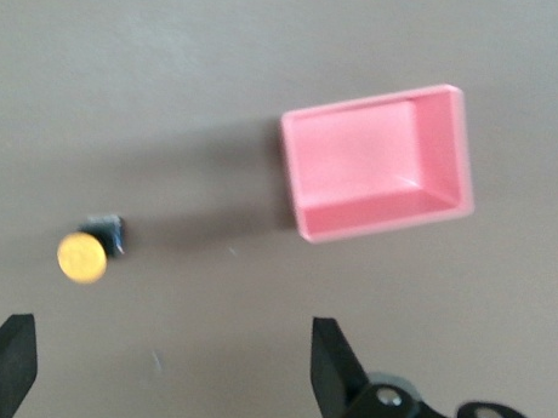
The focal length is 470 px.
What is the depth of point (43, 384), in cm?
47.6
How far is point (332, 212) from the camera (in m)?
0.44
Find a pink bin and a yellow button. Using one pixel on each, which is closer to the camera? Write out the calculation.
Pink bin: at (377, 164), depth ≈ 45.6 cm
Yellow button: at (80, 253), depth ≈ 37.5 cm
Compare the depths: 37.5 < 45.6
Closer: yellow button
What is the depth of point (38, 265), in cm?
45.9
